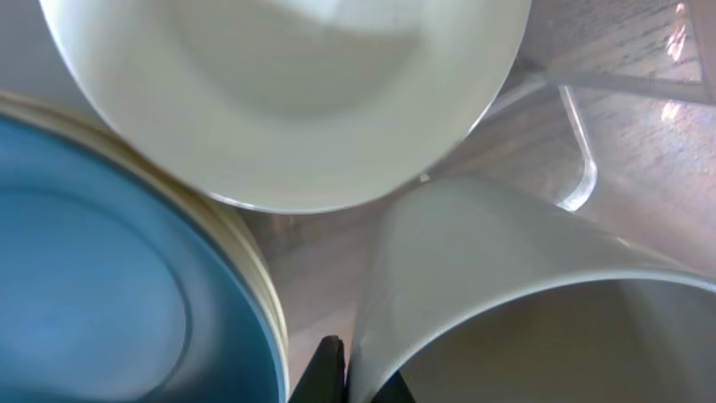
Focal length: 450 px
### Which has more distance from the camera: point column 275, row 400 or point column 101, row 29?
point column 275, row 400

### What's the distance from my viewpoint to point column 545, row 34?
approx. 18.5 centimetres

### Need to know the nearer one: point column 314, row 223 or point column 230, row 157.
point column 230, row 157

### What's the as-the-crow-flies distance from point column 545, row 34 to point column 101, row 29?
approx. 16.5 centimetres

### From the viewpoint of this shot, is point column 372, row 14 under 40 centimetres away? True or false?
true

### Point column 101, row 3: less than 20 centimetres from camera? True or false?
true

